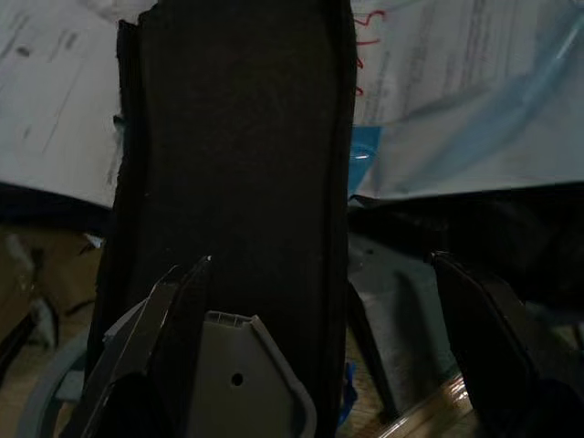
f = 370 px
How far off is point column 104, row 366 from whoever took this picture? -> 64mm
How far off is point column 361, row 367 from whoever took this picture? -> 134mm
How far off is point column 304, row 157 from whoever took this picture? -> 136mm
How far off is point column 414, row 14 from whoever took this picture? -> 157mm
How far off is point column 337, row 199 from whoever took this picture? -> 127mm
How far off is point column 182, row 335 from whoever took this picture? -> 81mm
